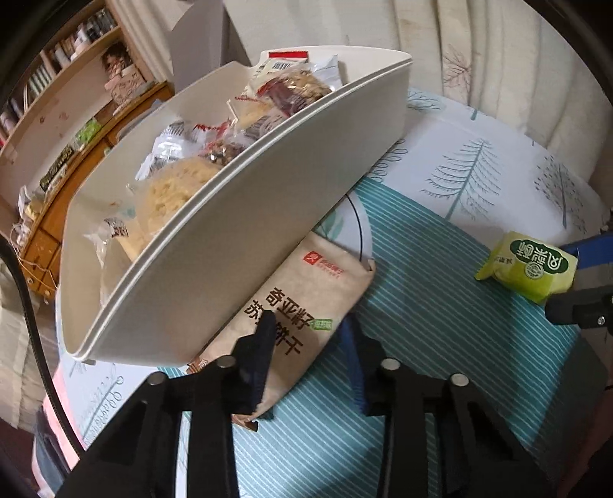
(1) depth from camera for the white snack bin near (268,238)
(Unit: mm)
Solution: 134 millimetres
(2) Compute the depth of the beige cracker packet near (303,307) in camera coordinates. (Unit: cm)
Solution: 13.4 centimetres
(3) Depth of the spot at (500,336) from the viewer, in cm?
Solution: 10.6 centimetres
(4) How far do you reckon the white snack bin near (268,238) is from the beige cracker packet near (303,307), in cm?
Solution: 4.4 centimetres
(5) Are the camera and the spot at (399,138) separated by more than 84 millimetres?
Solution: yep
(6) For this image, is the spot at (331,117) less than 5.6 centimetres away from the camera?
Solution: nope
